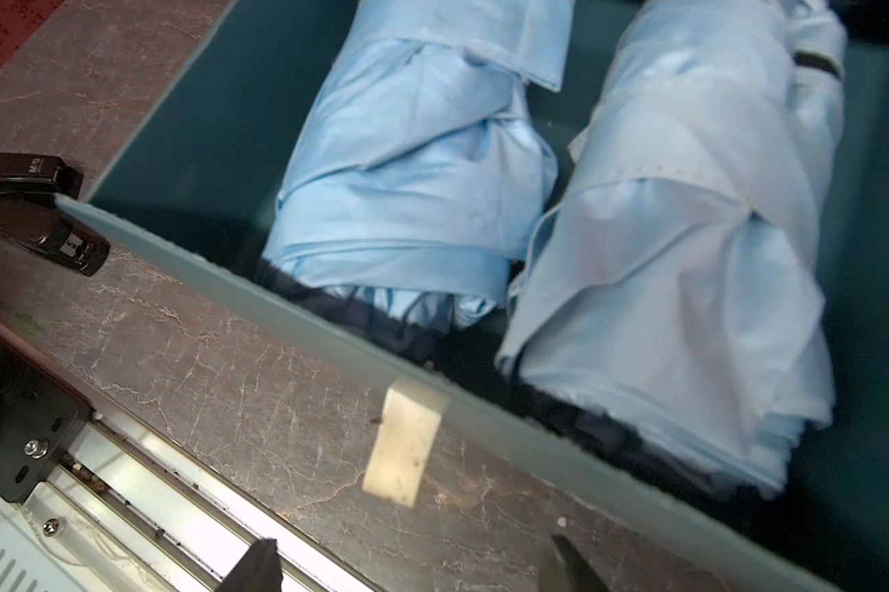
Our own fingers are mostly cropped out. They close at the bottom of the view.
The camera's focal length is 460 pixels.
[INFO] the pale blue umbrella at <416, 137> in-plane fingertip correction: Right by 0.2 cm, up by 7.2 cm.
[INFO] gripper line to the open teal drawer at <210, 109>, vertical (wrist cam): Up by 7.5 cm.
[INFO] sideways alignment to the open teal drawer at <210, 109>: Left by 6.0 cm.
